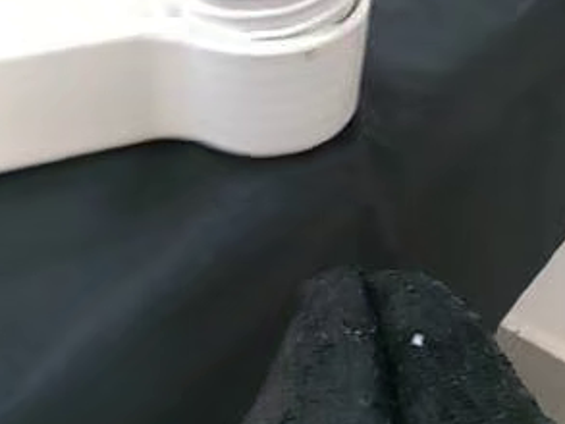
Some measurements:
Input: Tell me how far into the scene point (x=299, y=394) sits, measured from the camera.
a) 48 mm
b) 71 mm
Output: b) 71 mm
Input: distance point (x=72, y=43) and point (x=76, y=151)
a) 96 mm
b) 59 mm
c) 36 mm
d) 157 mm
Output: c) 36 mm
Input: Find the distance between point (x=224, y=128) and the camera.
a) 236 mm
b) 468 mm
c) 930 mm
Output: a) 236 mm
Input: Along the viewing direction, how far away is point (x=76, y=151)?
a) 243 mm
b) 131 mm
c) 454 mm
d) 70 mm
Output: a) 243 mm
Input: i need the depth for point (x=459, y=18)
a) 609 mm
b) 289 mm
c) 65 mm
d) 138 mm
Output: b) 289 mm
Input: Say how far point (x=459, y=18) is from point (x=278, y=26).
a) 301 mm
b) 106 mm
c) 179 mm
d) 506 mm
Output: b) 106 mm
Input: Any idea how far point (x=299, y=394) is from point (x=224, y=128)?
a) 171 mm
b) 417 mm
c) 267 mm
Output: a) 171 mm
